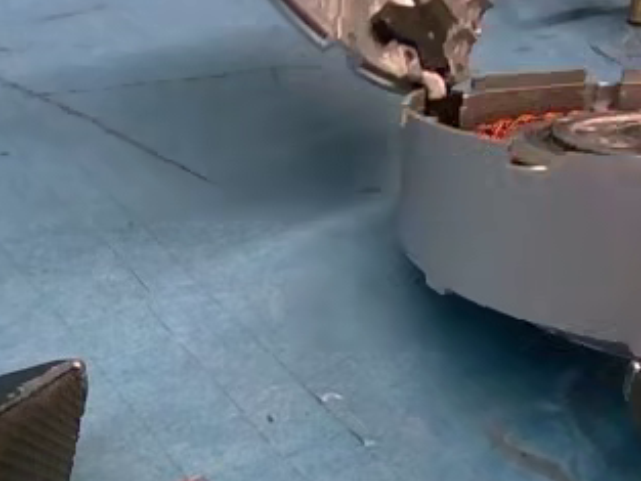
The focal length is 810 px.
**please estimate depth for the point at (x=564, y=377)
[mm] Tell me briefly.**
Relative to the camera, the point at (x=564, y=377) sits at a depth of 135 millimeters.

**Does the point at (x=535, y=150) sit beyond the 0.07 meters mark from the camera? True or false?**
True.

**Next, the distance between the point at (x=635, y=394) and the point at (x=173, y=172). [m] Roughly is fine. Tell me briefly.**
Measured point to point, the point at (x=635, y=394) and the point at (x=173, y=172) are 0.10 meters apart.

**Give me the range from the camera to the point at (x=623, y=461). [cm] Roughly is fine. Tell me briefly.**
In camera coordinates, the point at (x=623, y=461) has a depth of 12 centimeters.

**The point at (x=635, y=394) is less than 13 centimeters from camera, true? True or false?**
True.

